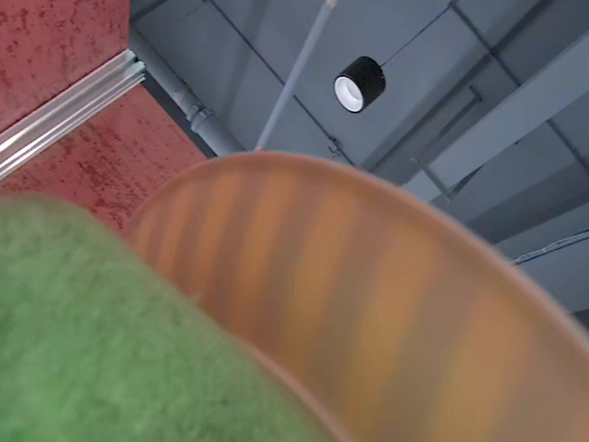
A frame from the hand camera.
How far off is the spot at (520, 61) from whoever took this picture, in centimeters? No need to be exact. approximately 260 centimeters
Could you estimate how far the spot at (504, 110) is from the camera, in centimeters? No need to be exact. approximately 220 centimeters
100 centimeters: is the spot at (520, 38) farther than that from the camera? yes
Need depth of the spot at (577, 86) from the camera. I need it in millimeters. approximately 1894 millimeters
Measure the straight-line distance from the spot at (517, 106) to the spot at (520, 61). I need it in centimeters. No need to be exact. approximately 60 centimeters
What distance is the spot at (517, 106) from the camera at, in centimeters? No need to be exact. approximately 214 centimeters
